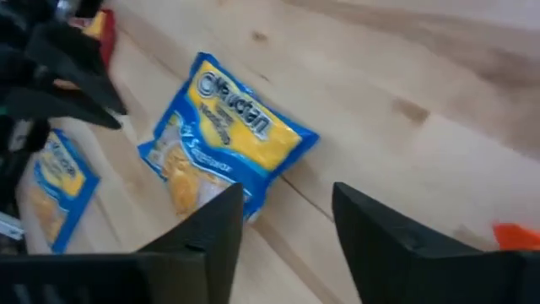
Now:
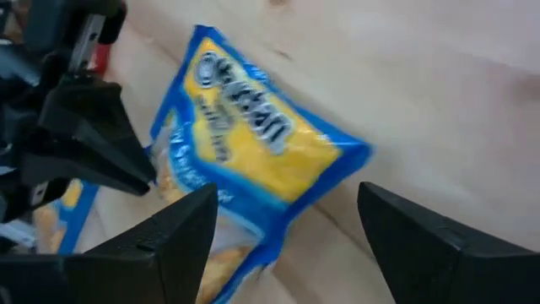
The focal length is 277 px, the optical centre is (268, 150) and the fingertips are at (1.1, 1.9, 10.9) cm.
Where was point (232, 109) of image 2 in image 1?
[231, 112]
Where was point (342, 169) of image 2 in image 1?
[302, 149]
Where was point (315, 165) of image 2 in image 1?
[286, 147]
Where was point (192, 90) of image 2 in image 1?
[196, 99]
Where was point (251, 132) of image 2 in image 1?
[245, 126]
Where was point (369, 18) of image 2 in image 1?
[321, 57]
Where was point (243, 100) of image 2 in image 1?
[238, 106]
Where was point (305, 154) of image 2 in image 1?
[280, 140]
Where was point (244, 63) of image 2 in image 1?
[236, 81]
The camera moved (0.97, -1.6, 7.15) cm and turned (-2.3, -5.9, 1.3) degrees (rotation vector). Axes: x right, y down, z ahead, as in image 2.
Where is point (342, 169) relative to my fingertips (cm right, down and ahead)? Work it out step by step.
In image 1: (302, 149)
Lens distortion: small
Without the rotation = (302, 149) rotated by (2.3, 5.9, -1.3) degrees = (331, 137)
Disparity in y = 137 − 169 = -32 px
Pixels from centre = 137 − 150 = -13 px
Depth = (focal length × move down − pixels from centre × move ahead) ÷ disparity = (277 × (-1.6) − (-13) × 7.15) ÷ (-32) = (-443.2 − (-92.95)) ÷ (-32) = -350.25 ÷ (-32) = 10.9 cm
Right of the camera = (x − centre x) × depth ÷ focal length = (342 − 268) × 10.9 ÷ 277 = 2.9 cm
Down from the camera = (y − centre y) × depth ÷ focal length = (169 − 150) × 10.9 ÷ 277 = 0.7 cm
From the fingertips = (right, down, depth) − fingertips = (2.9, 0.7, 10.9) − (1.1, 1.9, 10.9) = (1.8, -1.2, 0.0) cm
Would closing now pinch that exact spot? maybe
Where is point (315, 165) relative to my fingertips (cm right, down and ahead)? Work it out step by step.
In image 1: (286, 147)
Lens distortion: small
Without the rotation = (286, 147) rotated by (2.3, 5.9, -1.3) degrees = (315, 135)
Disparity in y = 135 − 165 = -30 px
Pixels from centre = 135 − 150 = -15 px
Depth = (focal length × move down − pixels from centre × move ahead) ÷ disparity = (277 × (-1.6) − (-15) × 7.15) ÷ (-30) = (-443.2 − (-107.25)) ÷ (-30) = -335.95 ÷ (-30) = 11.2 cm
Right of the camera = (x − centre x) × depth ÷ focal length = (315 − 268) × 11.2 ÷ 277 = 1.9 cm
Down from the camera = (y − centre y) × depth ÷ focal length = (165 − 150) × 11.2 ÷ 277 = 0.6 cm
From the fingertips = (right, down, depth) − fingertips = (1.9, 0.6, 11.2) − (1.1, 1.9, 10.9) = (0.8, -1.3, 0.3) cm
Would closing now pinch that exact spot? maybe
